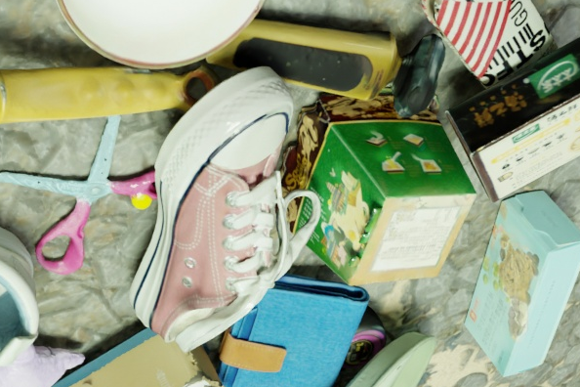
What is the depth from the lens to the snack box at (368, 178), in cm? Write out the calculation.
Edge pixels: (287, 188), (473, 188)
Actual size parallel to the image plane ≈ 13.3 cm
Size in pixels = 473 - 287 = 186 px
Focal length ≈ 900 px
Depth = focal length * actual size / size in pixels = 900 * 13.3 / 186 = 64.4 cm
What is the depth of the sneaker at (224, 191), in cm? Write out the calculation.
Edge pixels: (294, 104), (136, 315)
Actual size parallel to the image plane ≈ 16.9 cm
Size in pixels = sqrt((294 - 136)^2 + (315 - 104)^2) = 264 px
Depth = focal length * actual size / size in pixels = 900 * 16.9 / 264 = 57.6 cm
